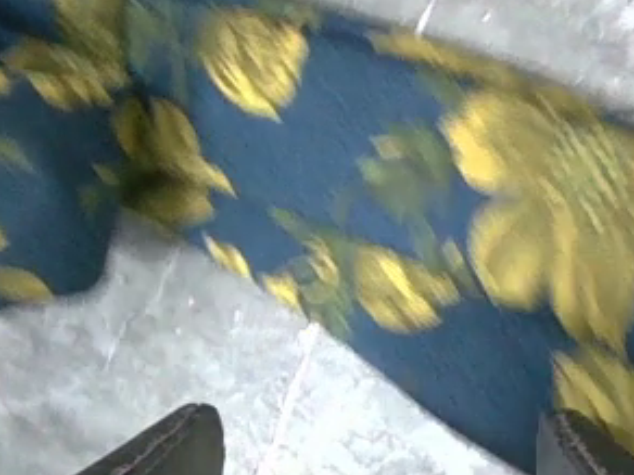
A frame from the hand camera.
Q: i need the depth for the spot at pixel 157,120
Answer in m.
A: 0.193 metres
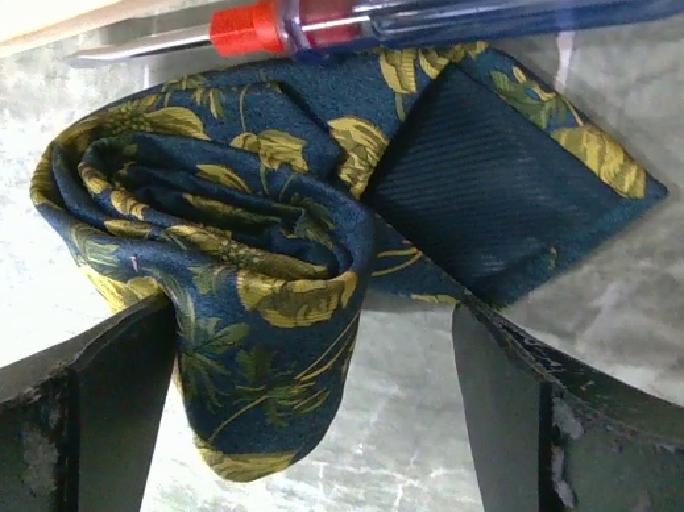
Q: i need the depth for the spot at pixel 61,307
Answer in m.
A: 0.271 metres
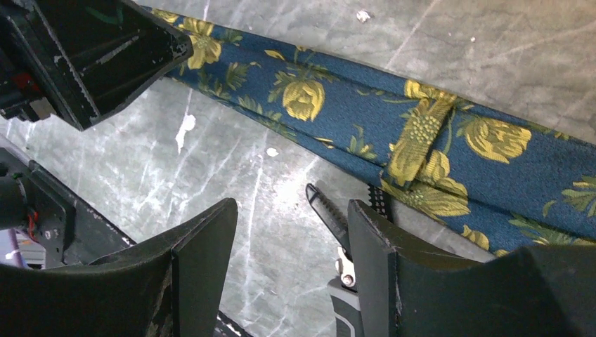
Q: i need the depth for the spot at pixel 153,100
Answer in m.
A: 0.251 metres
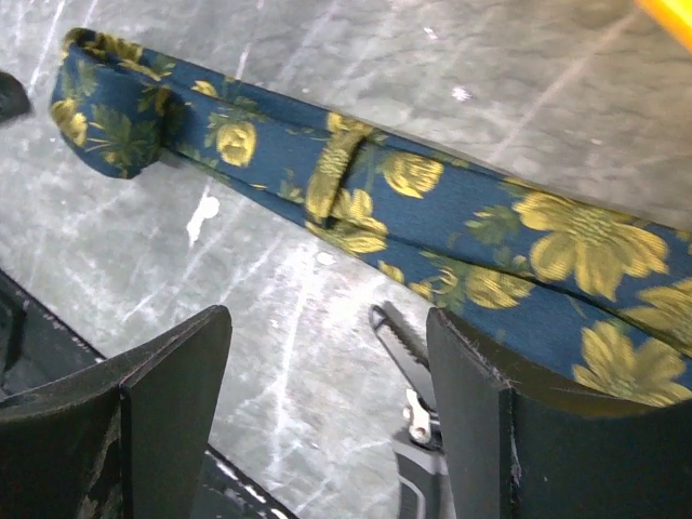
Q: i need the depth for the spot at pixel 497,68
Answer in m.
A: 0.185 metres
